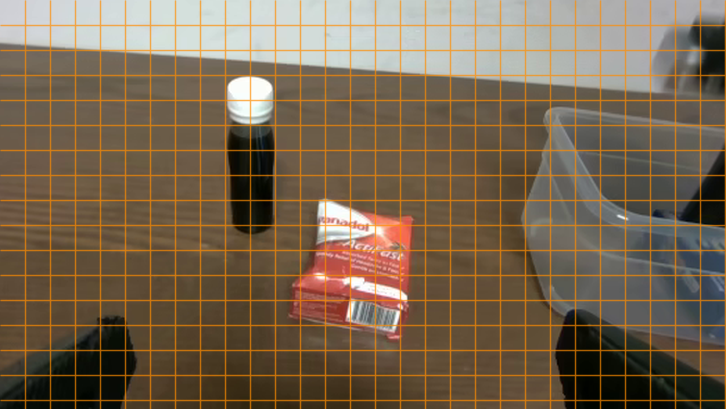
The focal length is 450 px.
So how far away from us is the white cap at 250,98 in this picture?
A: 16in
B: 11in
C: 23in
B
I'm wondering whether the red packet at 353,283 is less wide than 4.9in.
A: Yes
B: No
A
